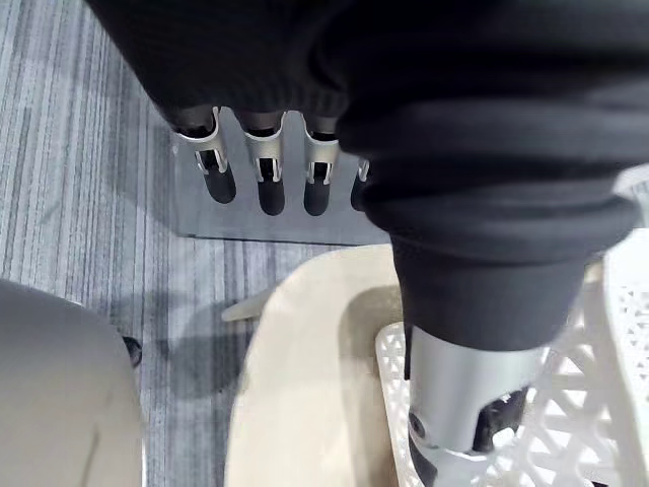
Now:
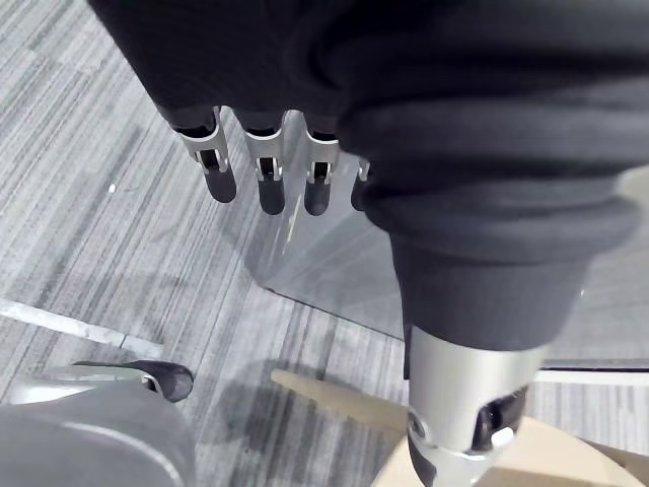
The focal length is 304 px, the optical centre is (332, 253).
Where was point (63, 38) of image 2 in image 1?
out of view
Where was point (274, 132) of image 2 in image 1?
on the gripper
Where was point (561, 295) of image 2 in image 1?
on the gripper
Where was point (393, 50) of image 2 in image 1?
on the gripper
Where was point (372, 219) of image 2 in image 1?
on the gripper
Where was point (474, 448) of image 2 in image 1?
on the gripper
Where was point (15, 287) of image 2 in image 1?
out of view
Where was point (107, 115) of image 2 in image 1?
out of view
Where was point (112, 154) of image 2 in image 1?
out of view
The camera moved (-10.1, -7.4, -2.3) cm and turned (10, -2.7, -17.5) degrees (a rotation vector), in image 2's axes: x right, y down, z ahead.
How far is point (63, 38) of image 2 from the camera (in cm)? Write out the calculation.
Match in image 1: out of view, so can't triangulate
Depth by eye ≈ 57.7 cm
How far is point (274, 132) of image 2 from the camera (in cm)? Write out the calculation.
Match in image 1: it moves with the camera, so can't triangulate
Depth by eye ≈ 13.2 cm
